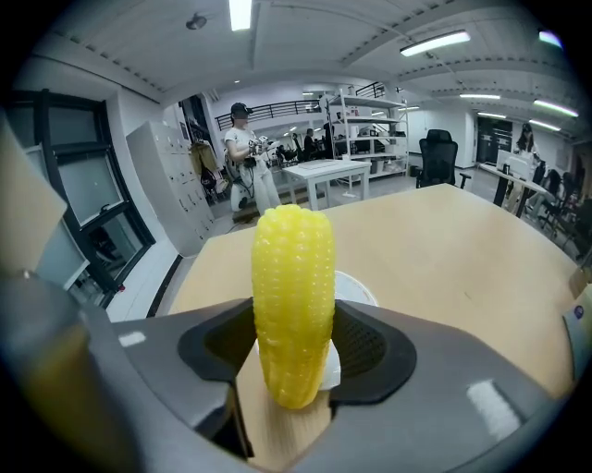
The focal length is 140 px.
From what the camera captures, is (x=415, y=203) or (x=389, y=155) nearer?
(x=415, y=203)

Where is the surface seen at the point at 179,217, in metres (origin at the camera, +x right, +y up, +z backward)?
(-1.493, 0.150, -1.477)

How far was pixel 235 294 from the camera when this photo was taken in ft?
0.68

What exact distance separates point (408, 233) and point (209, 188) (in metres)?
3.33

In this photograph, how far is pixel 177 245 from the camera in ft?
5.27

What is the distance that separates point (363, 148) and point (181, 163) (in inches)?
155.63

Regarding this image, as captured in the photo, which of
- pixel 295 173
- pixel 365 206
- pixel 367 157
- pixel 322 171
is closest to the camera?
pixel 365 206

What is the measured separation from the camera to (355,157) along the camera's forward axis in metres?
2.50

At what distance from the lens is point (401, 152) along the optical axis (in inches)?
107.41

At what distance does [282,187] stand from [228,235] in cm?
290.4

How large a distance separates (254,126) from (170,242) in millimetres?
6518

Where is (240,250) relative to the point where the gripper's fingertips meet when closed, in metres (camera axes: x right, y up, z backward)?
(-0.124, 0.002, -0.207)

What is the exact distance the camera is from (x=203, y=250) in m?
0.35

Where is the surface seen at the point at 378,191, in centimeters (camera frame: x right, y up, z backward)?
(163.6, 75.1, -250.5)

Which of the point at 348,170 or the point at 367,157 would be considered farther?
the point at 367,157

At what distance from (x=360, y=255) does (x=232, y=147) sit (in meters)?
1.56

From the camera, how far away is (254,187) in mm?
1493

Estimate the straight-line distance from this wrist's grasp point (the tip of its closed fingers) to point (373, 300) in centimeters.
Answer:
11.6

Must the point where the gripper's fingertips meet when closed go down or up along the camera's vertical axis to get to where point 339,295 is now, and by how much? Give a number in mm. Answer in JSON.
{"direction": "down", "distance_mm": 33}

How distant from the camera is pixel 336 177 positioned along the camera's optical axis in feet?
3.18

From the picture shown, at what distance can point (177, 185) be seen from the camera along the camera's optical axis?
1424mm

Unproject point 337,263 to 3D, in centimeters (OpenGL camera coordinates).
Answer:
(6.8, -5.8, -22.5)

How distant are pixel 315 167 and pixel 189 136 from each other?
12.792 feet

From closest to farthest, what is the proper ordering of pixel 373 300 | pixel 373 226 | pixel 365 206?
pixel 373 300 → pixel 373 226 → pixel 365 206

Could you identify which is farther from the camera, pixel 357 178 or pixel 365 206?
pixel 357 178

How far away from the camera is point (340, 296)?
0.542ft

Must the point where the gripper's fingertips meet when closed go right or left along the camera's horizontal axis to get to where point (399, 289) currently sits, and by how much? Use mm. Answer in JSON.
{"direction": "right", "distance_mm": 149}
